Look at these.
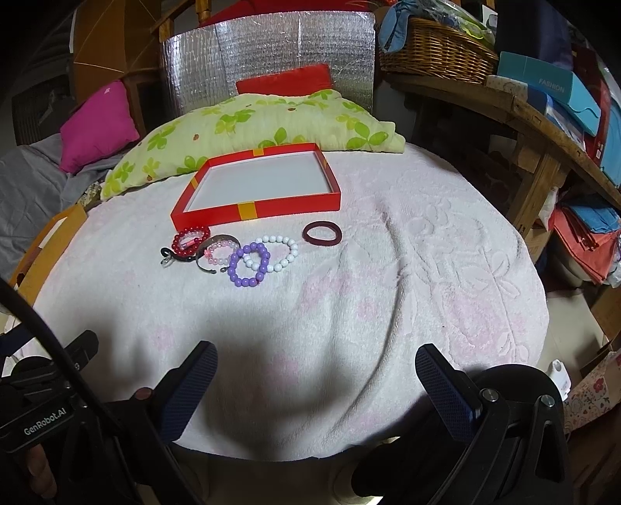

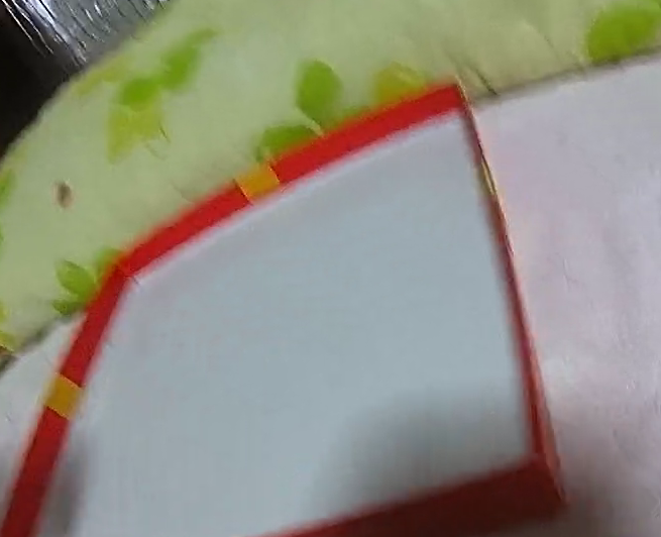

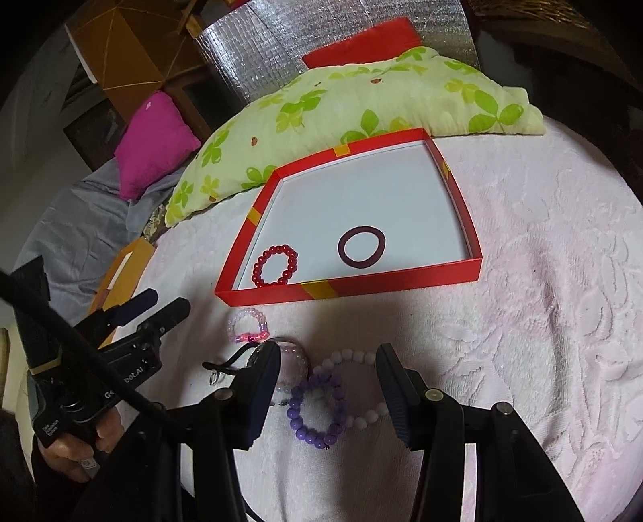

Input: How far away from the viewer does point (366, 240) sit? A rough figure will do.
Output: Around 10in
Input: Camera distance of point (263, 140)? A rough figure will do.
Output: Around 16in
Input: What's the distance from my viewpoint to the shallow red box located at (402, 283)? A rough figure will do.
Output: Around 8in
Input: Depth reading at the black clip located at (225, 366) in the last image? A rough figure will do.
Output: Around 9in
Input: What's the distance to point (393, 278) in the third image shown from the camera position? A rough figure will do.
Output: Around 7in
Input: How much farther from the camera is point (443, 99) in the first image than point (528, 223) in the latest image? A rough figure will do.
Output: 11in
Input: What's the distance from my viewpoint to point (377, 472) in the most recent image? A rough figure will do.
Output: Around 5in
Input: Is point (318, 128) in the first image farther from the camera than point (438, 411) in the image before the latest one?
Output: Yes
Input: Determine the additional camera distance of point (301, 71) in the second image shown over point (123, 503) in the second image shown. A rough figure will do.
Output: Around 5in
